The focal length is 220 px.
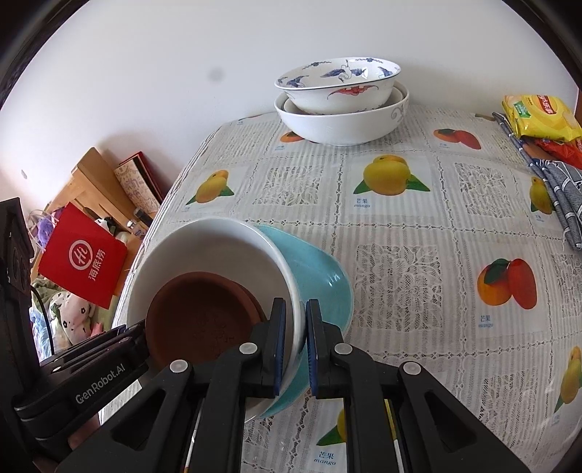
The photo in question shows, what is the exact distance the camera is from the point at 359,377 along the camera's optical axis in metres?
0.06

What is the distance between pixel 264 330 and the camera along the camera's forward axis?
0.09 m

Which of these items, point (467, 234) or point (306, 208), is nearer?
point (467, 234)

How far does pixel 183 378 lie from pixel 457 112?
1.684ft

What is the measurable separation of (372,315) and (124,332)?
180 millimetres

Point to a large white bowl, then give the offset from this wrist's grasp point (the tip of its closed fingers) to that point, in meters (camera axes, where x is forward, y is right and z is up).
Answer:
(342, 124), offset (0.095, 0.052, 0.178)

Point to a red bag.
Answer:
(84, 262)

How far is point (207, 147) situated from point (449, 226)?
43.3 cm

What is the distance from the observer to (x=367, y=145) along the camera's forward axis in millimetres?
277

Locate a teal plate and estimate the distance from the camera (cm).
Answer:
(320, 269), 14.4 cm

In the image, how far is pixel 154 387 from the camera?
0.05 meters

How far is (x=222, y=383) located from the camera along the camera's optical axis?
58mm

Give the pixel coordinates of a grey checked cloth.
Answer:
(560, 193)

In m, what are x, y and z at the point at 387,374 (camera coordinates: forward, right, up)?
(0.067, 0.033, -0.046)

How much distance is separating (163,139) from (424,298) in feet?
2.21

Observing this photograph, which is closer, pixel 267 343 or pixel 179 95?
pixel 267 343

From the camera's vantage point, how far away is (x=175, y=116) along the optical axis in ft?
1.42

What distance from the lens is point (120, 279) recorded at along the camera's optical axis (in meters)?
0.55

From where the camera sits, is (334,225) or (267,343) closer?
(267,343)

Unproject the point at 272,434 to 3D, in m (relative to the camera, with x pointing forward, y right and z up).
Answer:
(0.133, -0.018, -0.149)

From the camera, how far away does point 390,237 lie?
199 mm
